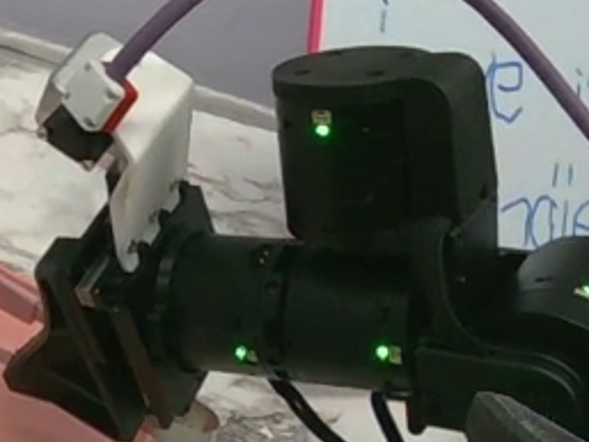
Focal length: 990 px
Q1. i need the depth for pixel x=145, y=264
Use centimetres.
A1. 38.4

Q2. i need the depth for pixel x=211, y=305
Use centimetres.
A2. 38.3

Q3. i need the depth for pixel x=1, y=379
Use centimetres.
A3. 50.7

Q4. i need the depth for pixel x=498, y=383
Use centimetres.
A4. 32.3

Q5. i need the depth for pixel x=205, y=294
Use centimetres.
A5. 38.4

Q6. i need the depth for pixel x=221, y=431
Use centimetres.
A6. 55.3

